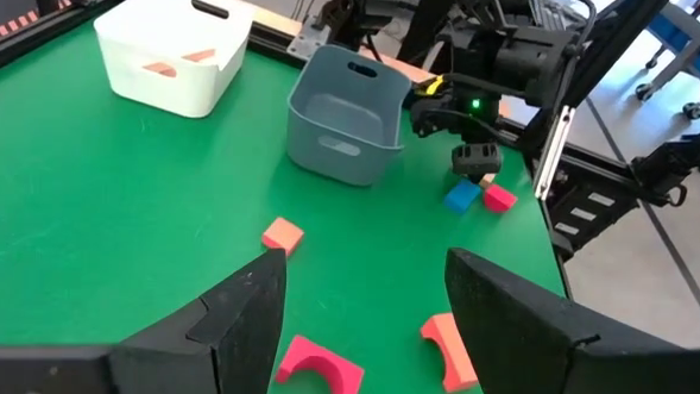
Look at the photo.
1. If the photo were a map with north at the top, would the blue cube near (x=461, y=197) be north of the red curved block near (x=440, y=329)?
yes
2. Would it be incorrect to say the red curved block near (x=440, y=329) sits farther from the lens than the blue cube near (x=461, y=197)?
yes
